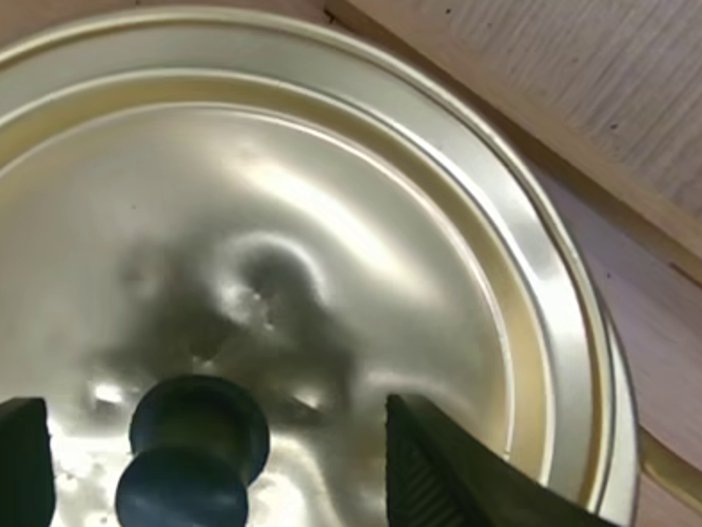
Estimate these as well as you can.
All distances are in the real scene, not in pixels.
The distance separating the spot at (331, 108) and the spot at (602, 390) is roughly 79 millimetres.
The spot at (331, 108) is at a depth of 132 millimetres.
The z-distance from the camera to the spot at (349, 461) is 147 millimetres.
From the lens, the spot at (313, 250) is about 140 millimetres away.
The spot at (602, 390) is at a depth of 147 millimetres.
